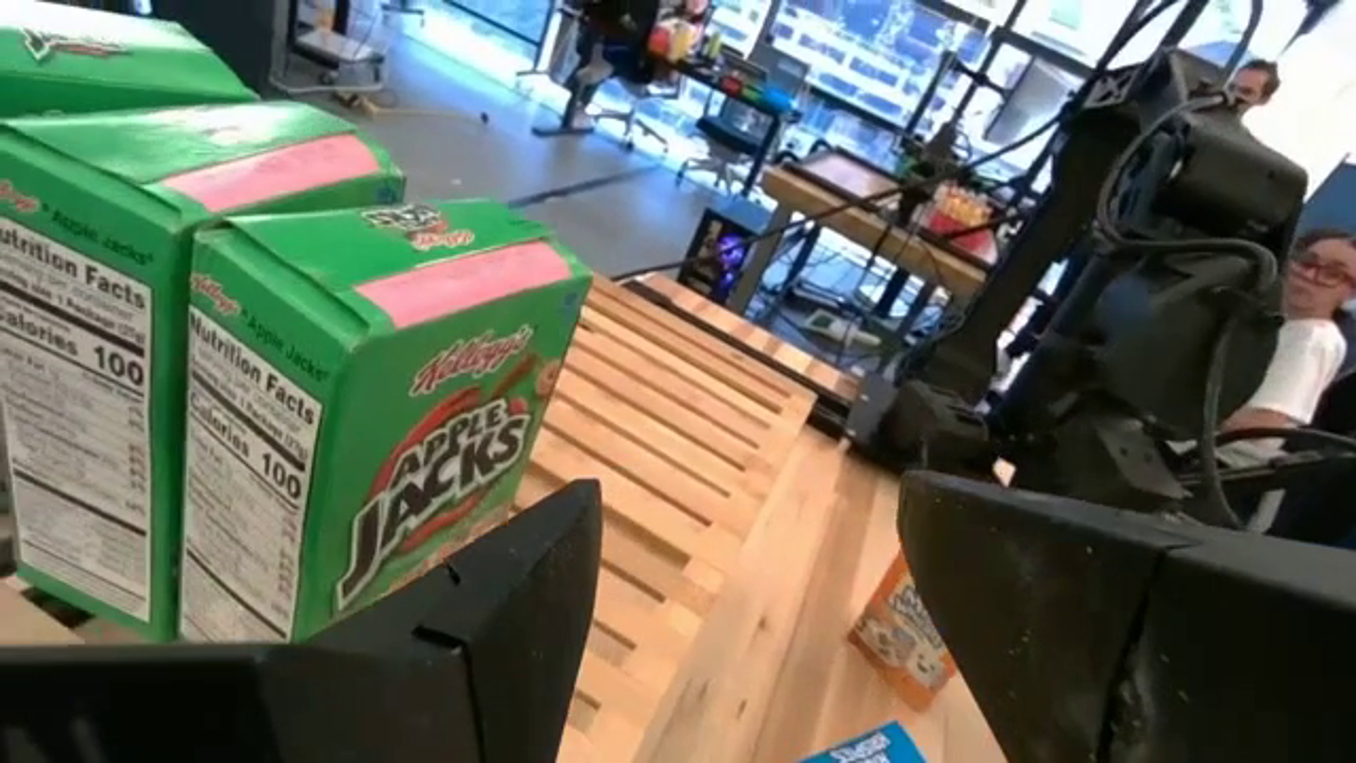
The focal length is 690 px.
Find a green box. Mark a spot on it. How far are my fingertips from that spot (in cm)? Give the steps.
Where the fingertips would meet: pixel (748, 507), depth ~ 11.0 cm
Green box: pixel (384, 316), depth ~ 11.4 cm
Forward = object depth - fingertip depth = 11.4 - 11.0 = 0.4 cm
Right of the fingertips ~ -6.0 cm
Down from the fingertips ~ -3.1 cm
Straight-line distance = sqrt(forward**2 + right**2 + down**2) = sqrt(0.4**2 + (-6.0)**2 + (-3.1)**2) = 6.8 cm
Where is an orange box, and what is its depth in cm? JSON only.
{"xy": [897, 636], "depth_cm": 49.5}
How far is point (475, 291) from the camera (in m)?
0.132
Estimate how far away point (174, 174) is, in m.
0.120
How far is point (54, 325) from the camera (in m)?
0.125
